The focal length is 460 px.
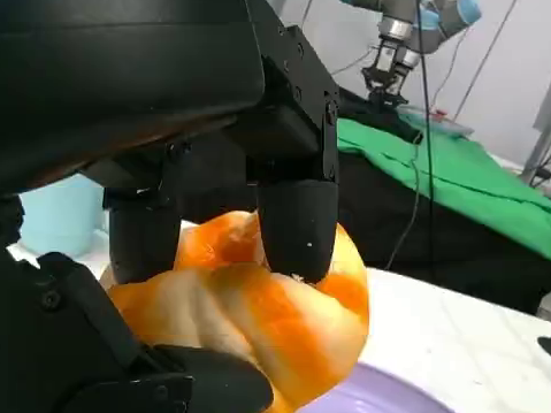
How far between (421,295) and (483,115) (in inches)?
67.98

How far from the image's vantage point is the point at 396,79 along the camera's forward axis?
3.826 feet

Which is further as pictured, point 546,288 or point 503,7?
point 503,7

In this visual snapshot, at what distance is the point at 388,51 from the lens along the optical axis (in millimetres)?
1083

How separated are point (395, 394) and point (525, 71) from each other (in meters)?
2.018

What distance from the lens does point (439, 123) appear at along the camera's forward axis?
1.460 metres

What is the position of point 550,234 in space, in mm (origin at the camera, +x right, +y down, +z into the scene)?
(435, 44, 714)

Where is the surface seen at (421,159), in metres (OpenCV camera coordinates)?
(0.262, -0.085, 0.821)

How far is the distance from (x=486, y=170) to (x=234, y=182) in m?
0.575

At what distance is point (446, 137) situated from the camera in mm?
1346

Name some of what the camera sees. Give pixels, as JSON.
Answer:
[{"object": "bread", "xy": [278, 334]}]

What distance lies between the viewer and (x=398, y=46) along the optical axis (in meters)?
1.085

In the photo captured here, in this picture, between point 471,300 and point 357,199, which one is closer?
point 471,300

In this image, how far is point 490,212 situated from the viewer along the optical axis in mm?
713

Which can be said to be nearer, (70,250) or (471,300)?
(70,250)

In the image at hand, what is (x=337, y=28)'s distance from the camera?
1.946 m

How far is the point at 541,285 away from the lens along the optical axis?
75.0cm

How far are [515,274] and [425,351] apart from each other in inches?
16.50
